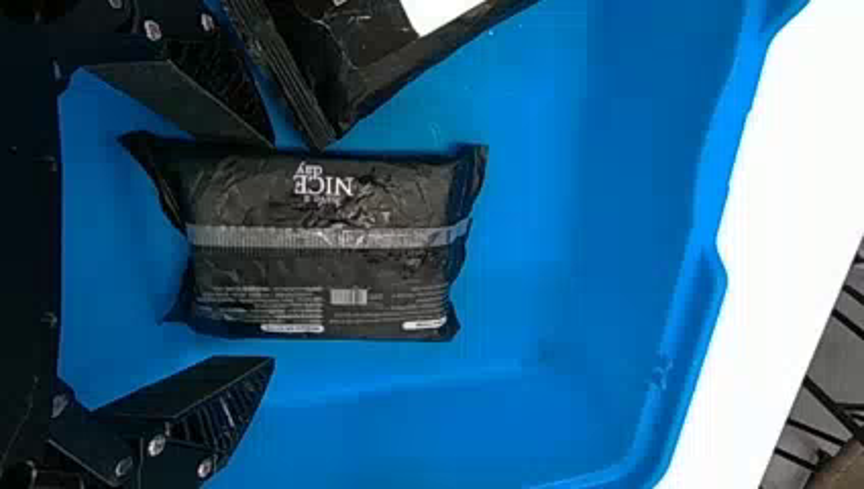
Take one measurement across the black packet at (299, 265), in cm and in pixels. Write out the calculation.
True size ≈ 7.4 cm
Opposite edges: (296, 337), (304, 156)
Apparent size = sqrt((304 - 296)^2 + (337 - 156)^2) = 181 px
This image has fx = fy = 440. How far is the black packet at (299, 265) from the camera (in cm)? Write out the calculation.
Depth = focal length * true size / apparent size = 440 * 7.4 / 181 = 18.0 cm
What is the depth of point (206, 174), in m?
0.160
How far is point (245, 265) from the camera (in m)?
0.171
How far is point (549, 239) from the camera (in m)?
0.226
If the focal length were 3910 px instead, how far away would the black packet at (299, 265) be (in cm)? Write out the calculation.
Depth = focal length * true size / apparent size = 3910 * 7.4 / 181 = 159.9 cm
